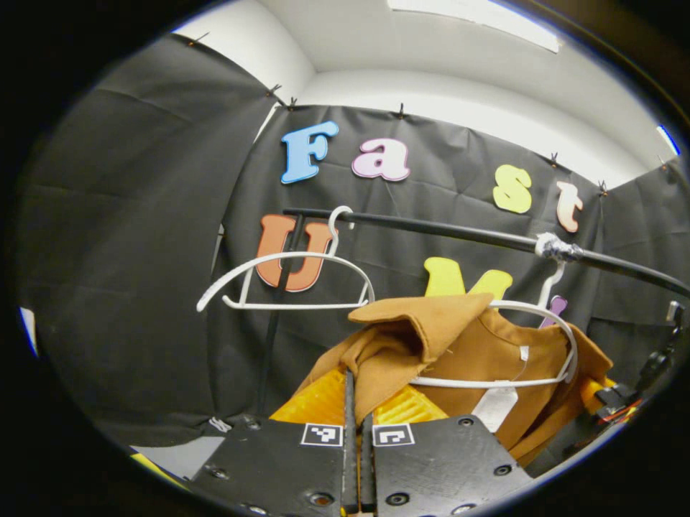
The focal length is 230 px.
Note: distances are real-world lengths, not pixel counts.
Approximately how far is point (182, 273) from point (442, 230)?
820 millimetres

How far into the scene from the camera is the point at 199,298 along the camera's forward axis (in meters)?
0.727

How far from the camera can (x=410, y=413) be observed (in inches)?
2.91

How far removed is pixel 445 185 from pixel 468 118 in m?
0.513

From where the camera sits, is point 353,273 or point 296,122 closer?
point 353,273

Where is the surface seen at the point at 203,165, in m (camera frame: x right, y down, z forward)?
(-0.550, -0.404, 0.691)

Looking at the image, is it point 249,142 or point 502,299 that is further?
point 249,142

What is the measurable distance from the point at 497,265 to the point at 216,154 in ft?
3.754

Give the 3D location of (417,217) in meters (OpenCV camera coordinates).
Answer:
(0.242, -0.157, 0.739)

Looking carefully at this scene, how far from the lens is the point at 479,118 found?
769 mm

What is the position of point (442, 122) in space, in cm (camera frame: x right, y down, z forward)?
(40.6, -67.5, 76.4)

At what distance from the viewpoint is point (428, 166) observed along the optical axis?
750 mm

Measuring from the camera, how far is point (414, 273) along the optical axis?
70.2 centimetres

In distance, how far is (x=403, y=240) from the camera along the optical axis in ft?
2.381

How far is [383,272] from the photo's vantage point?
28.46 inches

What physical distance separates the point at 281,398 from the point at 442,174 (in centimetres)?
118.2

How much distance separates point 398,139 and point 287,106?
25.52 inches

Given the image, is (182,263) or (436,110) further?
(436,110)

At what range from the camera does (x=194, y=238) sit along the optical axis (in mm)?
708

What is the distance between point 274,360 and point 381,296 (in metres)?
0.479

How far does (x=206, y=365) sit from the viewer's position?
711mm
